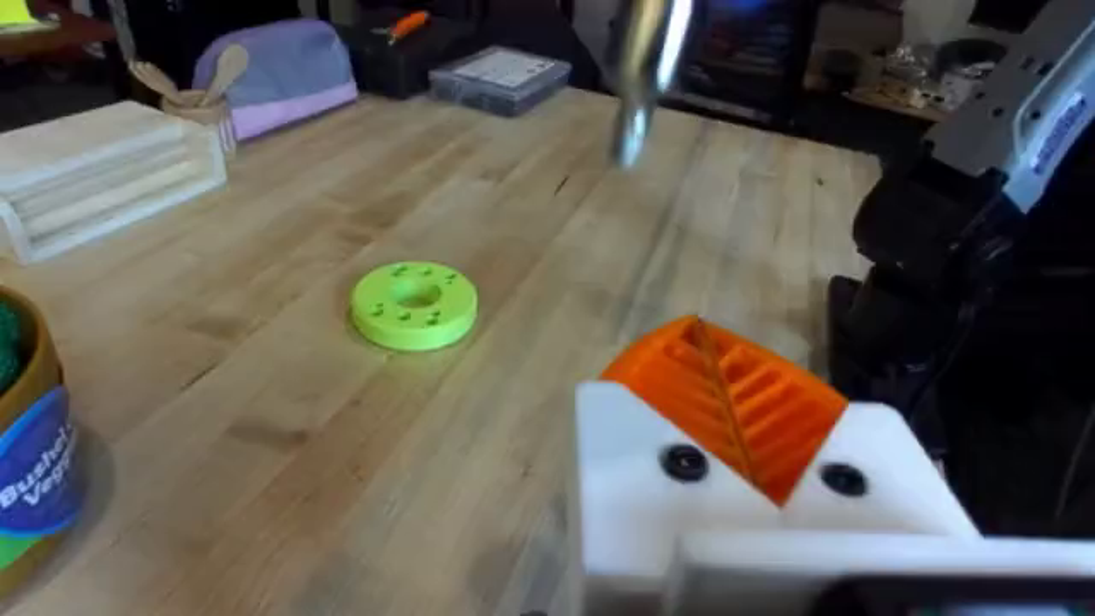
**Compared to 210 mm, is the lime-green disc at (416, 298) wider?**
nope

